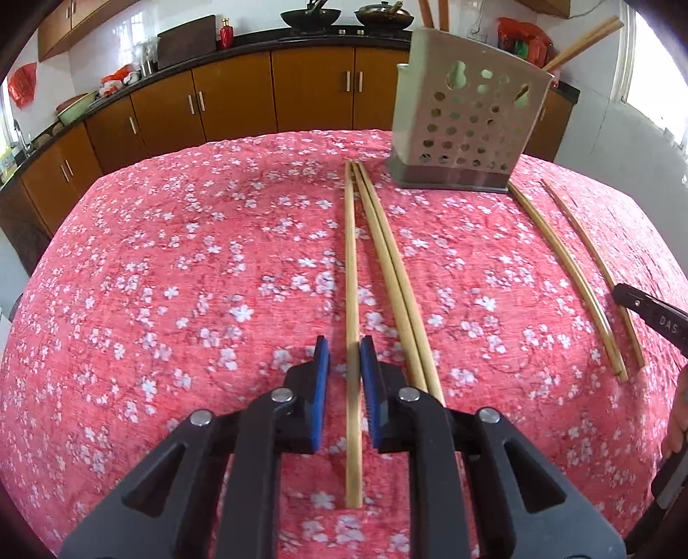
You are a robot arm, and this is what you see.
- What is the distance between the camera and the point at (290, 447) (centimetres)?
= 6.5
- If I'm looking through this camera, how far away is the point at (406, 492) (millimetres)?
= 87
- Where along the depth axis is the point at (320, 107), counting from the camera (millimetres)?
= 1084
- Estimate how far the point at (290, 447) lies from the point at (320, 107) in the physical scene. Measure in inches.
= 53.4
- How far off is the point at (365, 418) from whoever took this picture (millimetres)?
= 112
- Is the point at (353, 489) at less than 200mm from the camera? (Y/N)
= Y.
